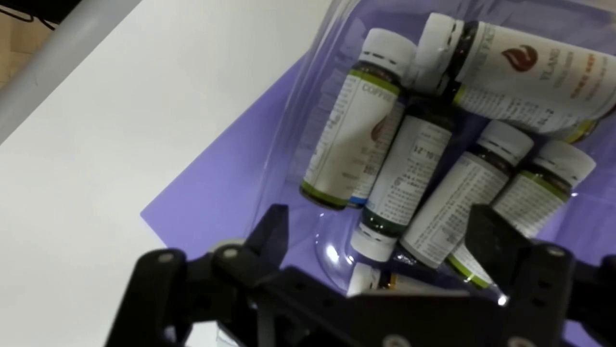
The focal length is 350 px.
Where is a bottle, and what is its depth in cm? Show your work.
Pixel: (368, 94)
Opposite edges: (318, 204), (396, 34)
Size in the image = √((396 − 318)² + (204 − 34)²) = 187 px
Physical size ≈ 8.4 cm
Distance from the camera = focal length × physical size / size in the image = 350 × 8.4 / 187 = 15.7 cm
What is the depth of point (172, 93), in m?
0.213
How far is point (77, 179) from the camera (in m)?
0.230
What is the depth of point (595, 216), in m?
0.184
